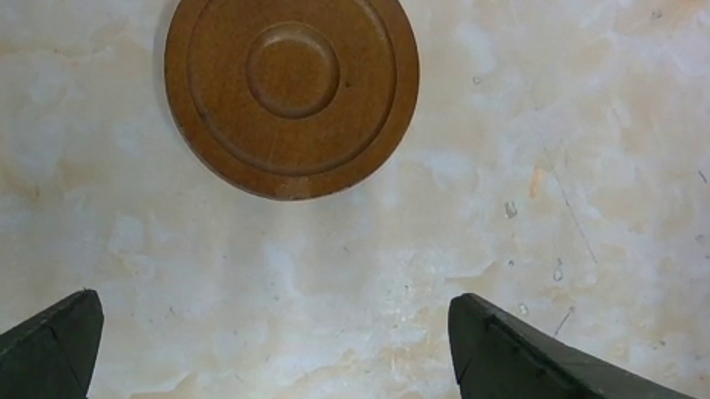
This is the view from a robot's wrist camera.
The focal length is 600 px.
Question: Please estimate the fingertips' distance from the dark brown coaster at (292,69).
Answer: Around 5.5 in.

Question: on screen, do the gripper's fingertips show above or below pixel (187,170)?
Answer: Below.

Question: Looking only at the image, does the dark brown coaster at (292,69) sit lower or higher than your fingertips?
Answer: Higher.

